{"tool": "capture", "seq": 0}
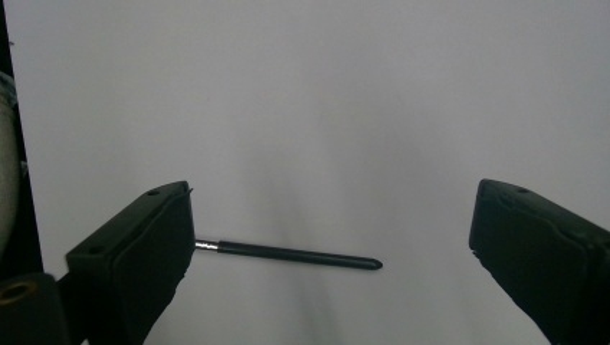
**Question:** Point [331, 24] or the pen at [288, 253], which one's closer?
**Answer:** pen at [288, 253]

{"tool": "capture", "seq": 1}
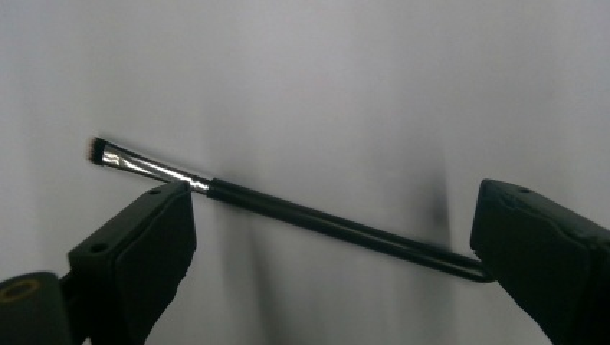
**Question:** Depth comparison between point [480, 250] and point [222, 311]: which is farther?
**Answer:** point [222, 311]

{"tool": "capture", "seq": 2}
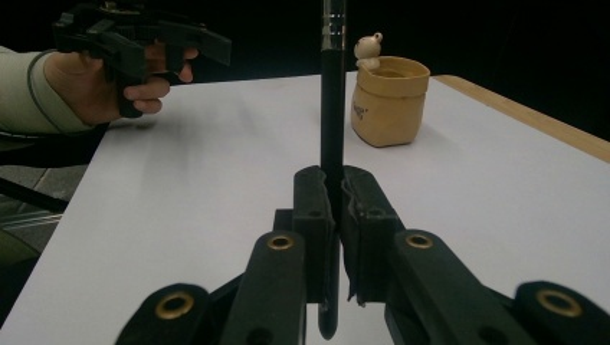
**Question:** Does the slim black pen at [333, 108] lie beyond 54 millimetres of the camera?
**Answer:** yes

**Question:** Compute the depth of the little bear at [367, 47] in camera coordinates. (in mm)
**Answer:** 321

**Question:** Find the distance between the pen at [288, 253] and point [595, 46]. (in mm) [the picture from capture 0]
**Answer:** 294

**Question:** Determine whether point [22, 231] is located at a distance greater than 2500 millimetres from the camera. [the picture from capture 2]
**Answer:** no

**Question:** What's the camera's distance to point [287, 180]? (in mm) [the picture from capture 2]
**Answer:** 287

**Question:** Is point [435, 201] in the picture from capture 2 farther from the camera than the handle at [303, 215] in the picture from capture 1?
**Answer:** yes

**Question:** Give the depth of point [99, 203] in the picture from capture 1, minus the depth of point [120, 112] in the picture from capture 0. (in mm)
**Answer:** -88

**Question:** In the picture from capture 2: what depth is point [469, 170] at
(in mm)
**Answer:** 304

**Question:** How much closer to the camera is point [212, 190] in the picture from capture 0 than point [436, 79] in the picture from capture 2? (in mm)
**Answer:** 329

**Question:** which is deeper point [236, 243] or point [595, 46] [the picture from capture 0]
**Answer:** point [595, 46]

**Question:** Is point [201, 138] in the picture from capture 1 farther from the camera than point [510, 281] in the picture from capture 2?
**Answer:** no

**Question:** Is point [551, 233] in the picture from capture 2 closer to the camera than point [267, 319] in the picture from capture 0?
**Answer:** no

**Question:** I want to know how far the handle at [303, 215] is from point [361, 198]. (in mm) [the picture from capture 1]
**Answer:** 22

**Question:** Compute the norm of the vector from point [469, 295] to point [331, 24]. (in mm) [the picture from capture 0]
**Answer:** 214

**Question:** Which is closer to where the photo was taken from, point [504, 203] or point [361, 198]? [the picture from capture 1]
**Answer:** point [504, 203]

